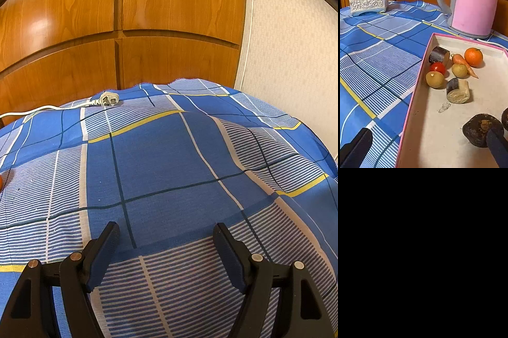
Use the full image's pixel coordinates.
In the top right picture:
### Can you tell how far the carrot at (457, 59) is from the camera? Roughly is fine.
25 centimeters

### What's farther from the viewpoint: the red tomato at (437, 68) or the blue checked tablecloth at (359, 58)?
the blue checked tablecloth

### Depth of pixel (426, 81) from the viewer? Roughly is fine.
22 centimeters

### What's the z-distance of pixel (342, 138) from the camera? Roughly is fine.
18 centimeters

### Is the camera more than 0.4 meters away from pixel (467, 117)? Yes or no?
no

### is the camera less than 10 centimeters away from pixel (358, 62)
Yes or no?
no

